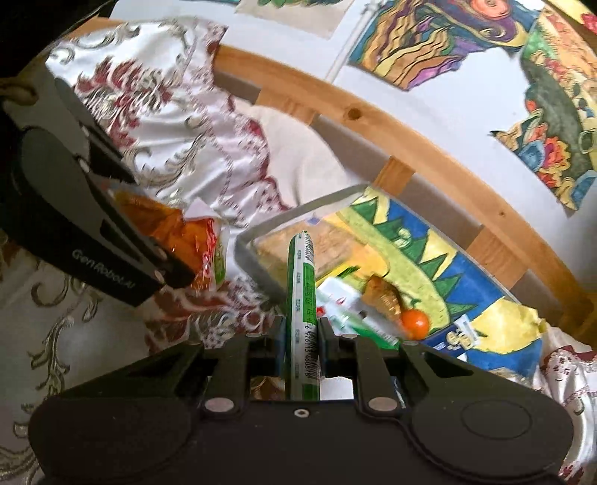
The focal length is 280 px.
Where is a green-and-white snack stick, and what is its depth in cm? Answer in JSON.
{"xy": [301, 362], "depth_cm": 11.8}
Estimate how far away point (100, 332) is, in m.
0.158
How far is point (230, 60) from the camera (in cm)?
43.6
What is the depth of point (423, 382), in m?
0.064
